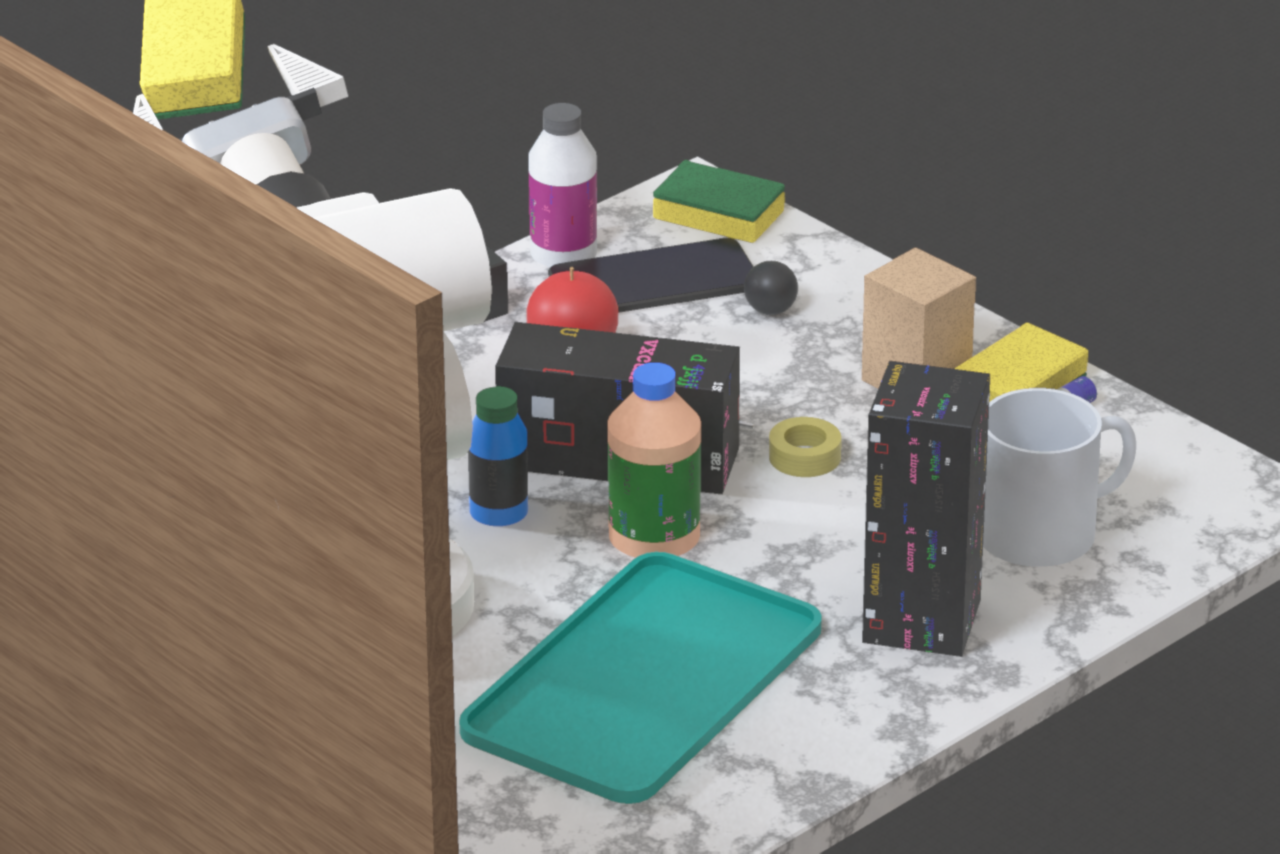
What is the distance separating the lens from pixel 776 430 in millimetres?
3562

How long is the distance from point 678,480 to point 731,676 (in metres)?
0.169

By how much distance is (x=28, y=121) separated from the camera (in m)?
2.934

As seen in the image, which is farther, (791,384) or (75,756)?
(791,384)

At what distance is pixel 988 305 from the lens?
5382 millimetres

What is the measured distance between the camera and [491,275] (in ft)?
12.167

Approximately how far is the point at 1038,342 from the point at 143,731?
2.832 ft

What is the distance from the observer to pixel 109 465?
3.022m

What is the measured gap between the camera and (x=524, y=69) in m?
5.849

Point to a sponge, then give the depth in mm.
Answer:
(192, 56), 3542 mm

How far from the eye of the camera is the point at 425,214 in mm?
3176

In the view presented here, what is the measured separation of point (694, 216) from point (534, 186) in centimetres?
14.6

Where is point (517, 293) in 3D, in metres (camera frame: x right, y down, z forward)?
(-0.097, -0.105, 3.765)

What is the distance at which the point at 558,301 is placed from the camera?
3.641m

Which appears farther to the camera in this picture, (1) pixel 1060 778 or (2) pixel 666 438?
(1) pixel 1060 778

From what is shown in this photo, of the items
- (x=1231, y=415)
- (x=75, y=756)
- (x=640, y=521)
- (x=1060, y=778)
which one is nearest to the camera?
(x=75, y=756)

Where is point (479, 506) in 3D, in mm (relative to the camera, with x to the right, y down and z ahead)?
(-117, 58, 3486)

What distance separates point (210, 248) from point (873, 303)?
2.914ft
